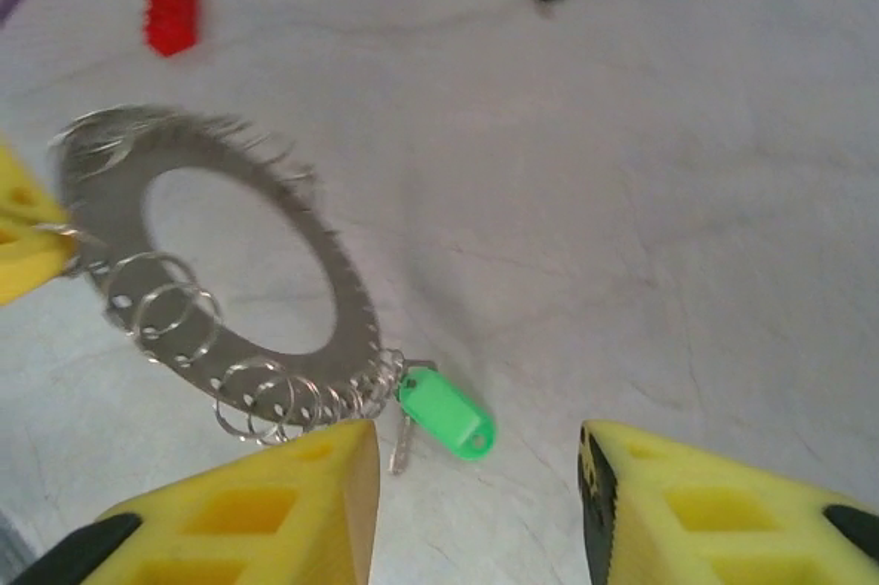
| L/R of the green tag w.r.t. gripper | left |
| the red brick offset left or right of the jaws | 22.2 centimeters to the left |
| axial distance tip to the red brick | 38.6 centimeters |
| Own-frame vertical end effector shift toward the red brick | up |
